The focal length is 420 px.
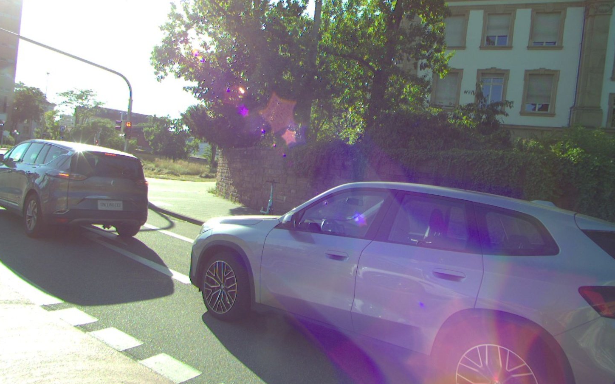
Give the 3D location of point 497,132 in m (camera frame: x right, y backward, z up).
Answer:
(6.04, -13.34, 1.82)

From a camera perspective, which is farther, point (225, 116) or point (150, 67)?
point (225, 116)

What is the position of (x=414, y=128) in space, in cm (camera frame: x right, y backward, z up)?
(300, -1175, 171)

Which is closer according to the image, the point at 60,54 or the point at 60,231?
the point at 60,231

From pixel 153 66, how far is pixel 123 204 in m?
9.13

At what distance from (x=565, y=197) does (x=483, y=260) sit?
7.15 metres

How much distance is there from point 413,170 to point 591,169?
3.84 m

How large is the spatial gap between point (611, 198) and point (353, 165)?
612 cm

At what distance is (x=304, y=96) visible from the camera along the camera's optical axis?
15.1m

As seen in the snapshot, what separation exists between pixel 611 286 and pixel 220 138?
18055 millimetres

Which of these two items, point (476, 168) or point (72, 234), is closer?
point (72, 234)

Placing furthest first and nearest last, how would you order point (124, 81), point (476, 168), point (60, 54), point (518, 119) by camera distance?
point (518, 119) > point (124, 81) > point (60, 54) > point (476, 168)

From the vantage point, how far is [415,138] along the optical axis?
11.5m

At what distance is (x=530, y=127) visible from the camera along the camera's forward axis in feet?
91.9

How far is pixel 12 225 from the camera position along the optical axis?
7936 millimetres

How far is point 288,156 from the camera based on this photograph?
14.5m

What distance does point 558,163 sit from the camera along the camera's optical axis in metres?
8.83

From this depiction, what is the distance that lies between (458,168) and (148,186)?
7.04 m

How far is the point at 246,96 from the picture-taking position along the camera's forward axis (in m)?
20.5

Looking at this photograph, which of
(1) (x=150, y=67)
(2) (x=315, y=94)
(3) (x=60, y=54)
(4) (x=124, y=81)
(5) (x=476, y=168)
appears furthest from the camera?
(4) (x=124, y=81)

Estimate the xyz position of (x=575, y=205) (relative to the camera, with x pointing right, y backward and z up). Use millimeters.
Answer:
(5502, -8636, -254)

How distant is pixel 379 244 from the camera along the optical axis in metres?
3.50

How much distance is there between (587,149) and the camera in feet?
29.0
